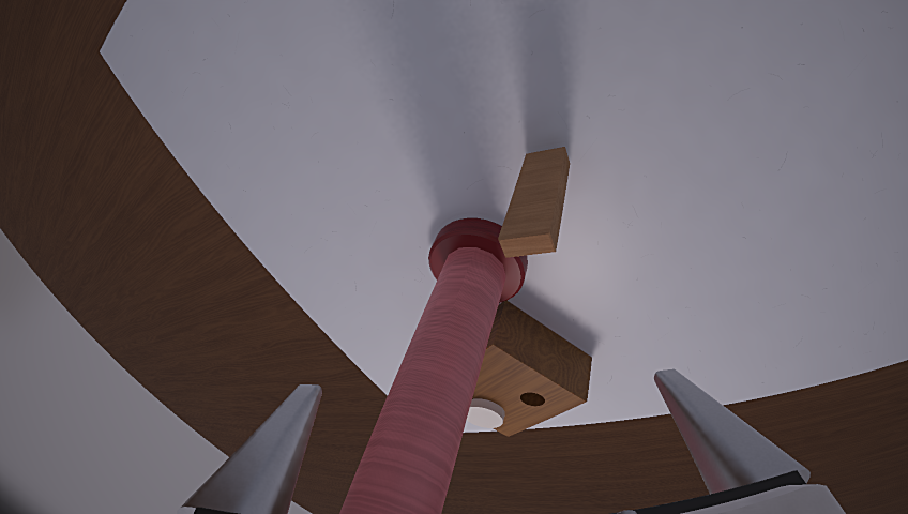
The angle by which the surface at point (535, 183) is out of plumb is 0°.
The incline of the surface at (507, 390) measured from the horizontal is 0°.
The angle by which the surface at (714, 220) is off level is 0°.
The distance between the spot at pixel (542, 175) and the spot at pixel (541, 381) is 21.8 cm.
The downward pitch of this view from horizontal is 46°.
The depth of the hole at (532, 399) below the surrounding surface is 1.3 cm.
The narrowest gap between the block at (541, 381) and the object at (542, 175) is 15.1 cm.
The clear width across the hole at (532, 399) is 2.6 cm.
